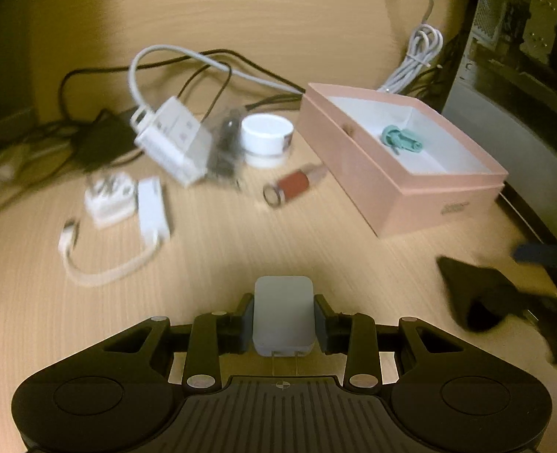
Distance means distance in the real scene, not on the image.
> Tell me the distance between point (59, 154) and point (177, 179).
7.8 in.
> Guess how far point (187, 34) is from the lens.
10.3 in.
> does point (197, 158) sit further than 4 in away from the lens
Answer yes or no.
Yes.
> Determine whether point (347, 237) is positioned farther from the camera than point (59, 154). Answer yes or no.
No.
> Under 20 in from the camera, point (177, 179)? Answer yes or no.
Yes.
